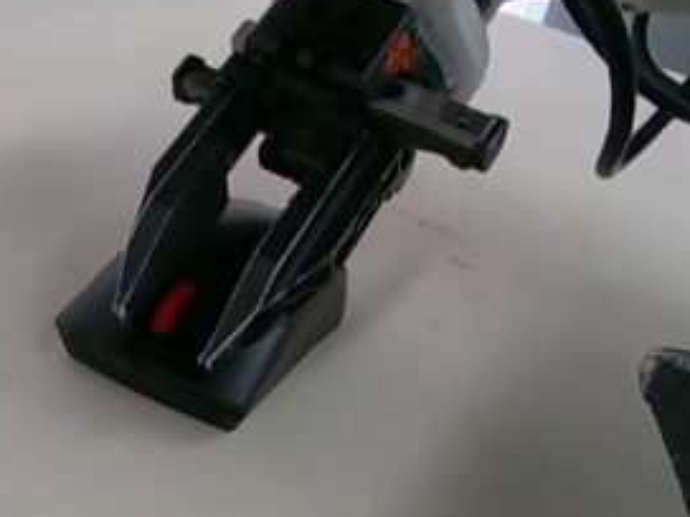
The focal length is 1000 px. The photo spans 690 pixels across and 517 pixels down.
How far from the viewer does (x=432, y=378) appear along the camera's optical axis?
306mm

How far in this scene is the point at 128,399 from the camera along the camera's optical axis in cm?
25.6

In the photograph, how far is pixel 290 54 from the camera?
26.6 cm

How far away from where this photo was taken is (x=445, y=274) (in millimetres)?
376

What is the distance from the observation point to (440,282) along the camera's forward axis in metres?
0.369

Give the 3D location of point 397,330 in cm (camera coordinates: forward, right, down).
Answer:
(32.8, 1.6, 2.4)

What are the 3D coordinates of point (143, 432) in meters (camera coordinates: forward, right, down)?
(0.245, -0.051, 0.044)

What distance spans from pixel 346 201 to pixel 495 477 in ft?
0.275

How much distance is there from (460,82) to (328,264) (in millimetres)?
65

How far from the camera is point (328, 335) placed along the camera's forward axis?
0.312 meters

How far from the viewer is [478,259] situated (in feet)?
1.298

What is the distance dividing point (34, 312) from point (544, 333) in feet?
0.575

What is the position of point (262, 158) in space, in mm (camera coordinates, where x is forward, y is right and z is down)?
(290, -24, -28)

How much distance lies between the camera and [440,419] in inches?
11.35

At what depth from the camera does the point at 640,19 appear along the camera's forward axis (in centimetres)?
33.4

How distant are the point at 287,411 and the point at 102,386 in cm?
5.1

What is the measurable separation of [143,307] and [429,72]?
0.100m

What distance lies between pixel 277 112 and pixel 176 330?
0.067m
